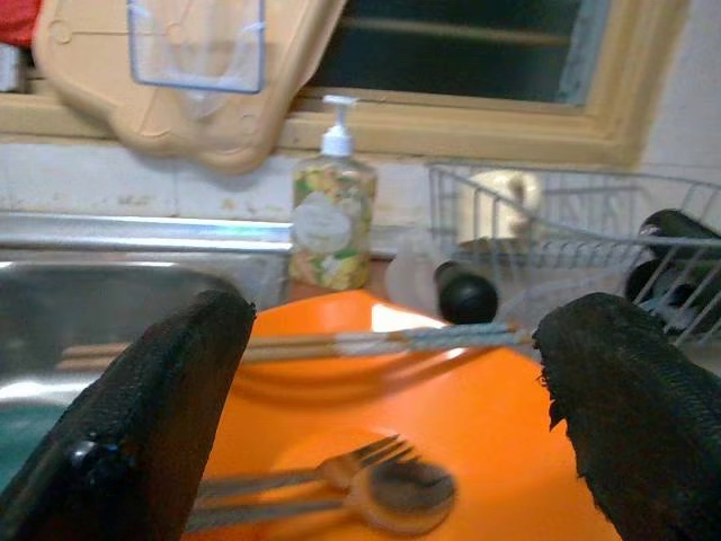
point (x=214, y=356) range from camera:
8 cm.
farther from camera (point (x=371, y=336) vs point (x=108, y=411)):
Point (x=371, y=336).
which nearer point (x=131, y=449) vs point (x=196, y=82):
Point (x=131, y=449).
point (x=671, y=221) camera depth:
45 cm.
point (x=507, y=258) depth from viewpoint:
45 cm.
